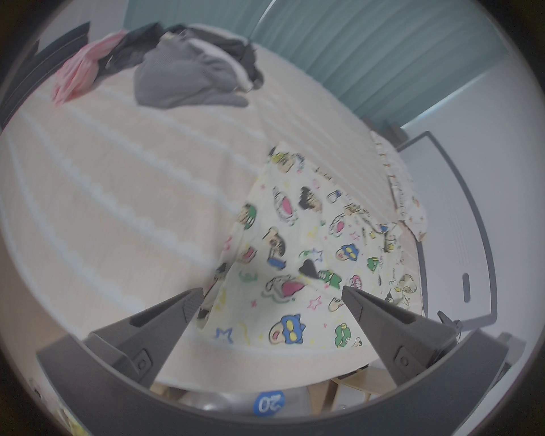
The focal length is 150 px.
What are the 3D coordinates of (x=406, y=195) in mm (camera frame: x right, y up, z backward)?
(659, 112, -558)

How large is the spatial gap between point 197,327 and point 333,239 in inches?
10.04

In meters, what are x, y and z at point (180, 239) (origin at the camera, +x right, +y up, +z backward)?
(-0.100, -0.024, -0.146)

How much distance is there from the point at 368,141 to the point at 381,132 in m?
0.809

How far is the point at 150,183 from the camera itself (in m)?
0.146

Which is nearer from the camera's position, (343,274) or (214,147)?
(214,147)

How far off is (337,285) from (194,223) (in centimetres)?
23.9

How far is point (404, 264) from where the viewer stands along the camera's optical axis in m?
0.396

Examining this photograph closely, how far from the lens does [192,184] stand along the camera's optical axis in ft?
0.567

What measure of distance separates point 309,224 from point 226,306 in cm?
17.4

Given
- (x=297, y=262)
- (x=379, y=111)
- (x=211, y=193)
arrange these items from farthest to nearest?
1. (x=379, y=111)
2. (x=297, y=262)
3. (x=211, y=193)

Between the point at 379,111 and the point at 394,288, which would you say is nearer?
the point at 394,288

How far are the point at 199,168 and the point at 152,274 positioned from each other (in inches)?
5.64

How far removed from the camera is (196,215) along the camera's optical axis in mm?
164

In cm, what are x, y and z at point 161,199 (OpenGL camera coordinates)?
(-13.0, 2.1, -14.8)

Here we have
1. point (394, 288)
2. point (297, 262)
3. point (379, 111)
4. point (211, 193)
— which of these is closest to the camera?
point (211, 193)

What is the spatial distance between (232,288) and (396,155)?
45.00 inches

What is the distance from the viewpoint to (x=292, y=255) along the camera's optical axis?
8.17 inches

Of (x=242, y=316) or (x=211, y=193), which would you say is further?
(x=211, y=193)

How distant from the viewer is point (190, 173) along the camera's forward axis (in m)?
0.176

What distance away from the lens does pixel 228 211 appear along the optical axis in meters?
0.187

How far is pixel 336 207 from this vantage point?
0.300 metres

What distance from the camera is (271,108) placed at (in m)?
0.326
